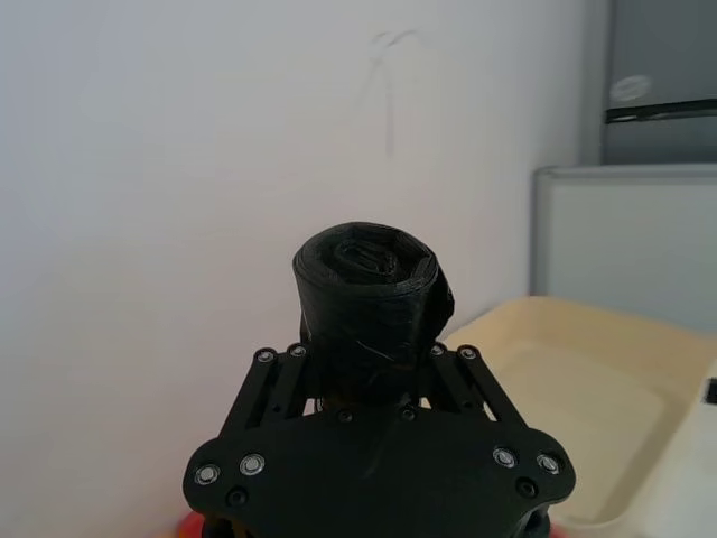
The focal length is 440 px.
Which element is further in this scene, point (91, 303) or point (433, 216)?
point (433, 216)

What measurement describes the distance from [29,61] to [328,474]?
0.978ft

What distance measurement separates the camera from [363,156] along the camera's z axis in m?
0.46

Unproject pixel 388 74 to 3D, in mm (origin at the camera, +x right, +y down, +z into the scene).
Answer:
(32, -204, 457)

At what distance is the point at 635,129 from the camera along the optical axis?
0.95m

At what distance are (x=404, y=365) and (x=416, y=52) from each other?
43.6 centimetres

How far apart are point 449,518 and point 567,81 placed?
2.818ft

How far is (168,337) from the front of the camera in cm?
34.9

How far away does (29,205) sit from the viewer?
10.86 inches

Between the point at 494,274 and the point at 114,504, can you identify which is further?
the point at 494,274

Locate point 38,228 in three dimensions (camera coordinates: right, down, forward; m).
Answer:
(-0.205, -0.028, 0.281)

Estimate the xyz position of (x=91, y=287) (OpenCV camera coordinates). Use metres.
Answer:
(-0.186, 0.011, 0.305)

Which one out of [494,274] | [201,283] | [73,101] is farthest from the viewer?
[494,274]

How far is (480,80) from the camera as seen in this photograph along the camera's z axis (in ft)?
1.89

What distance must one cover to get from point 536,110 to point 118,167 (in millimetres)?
627

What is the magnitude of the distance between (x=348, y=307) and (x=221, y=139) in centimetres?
27.1

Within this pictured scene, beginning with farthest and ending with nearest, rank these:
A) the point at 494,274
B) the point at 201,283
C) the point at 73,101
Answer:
the point at 494,274 > the point at 201,283 > the point at 73,101

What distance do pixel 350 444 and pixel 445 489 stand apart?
0.03m

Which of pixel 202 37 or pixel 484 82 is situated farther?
pixel 484 82

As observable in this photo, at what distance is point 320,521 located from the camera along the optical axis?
0.319 feet

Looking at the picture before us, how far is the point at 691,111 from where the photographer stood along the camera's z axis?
89.0 cm

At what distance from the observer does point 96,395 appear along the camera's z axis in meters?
0.32

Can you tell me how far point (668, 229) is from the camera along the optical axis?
739mm
